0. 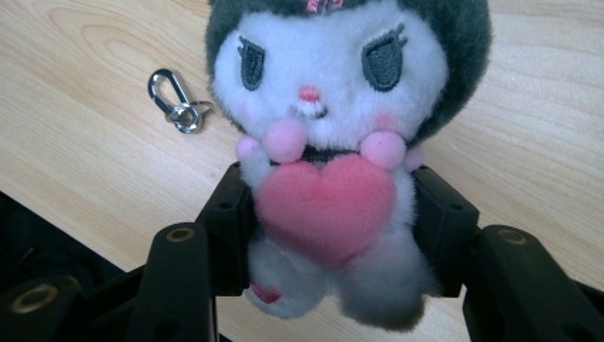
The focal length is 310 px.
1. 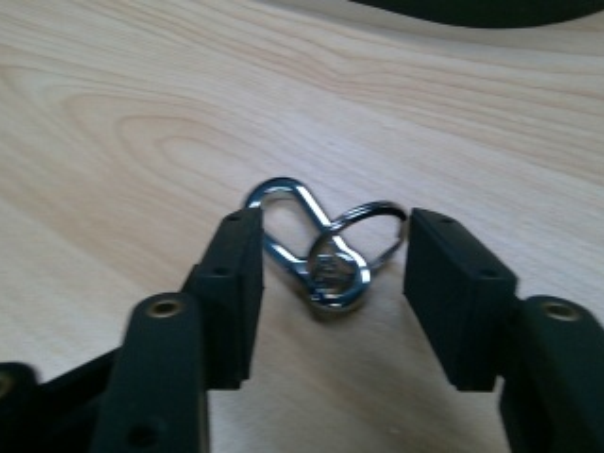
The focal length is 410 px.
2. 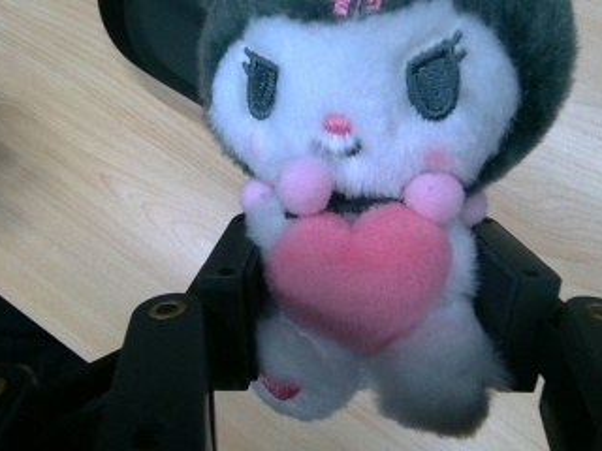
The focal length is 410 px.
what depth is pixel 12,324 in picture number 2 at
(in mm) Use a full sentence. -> The distance between the lens and pixel 12,324 in picture number 2 is 416 millimetres.
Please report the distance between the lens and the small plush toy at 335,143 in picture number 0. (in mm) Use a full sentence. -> The distance from the camera to the small plush toy at 335,143 in picture number 0 is 77 millimetres.
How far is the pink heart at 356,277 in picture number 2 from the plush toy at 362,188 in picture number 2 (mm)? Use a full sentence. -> From the pink heart at 356,277 in picture number 2 to the plush toy at 362,188 in picture number 2 it is 17 millimetres.
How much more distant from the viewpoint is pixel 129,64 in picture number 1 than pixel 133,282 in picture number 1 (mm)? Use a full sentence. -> Taking pixel 133,282 in picture number 1 as the reference, pixel 129,64 in picture number 1 is farther away by 43 millimetres.
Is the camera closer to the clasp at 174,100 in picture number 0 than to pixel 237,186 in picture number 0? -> no
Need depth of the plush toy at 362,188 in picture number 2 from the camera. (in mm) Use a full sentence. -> The plush toy at 362,188 in picture number 2 is at a depth of 77 millimetres.
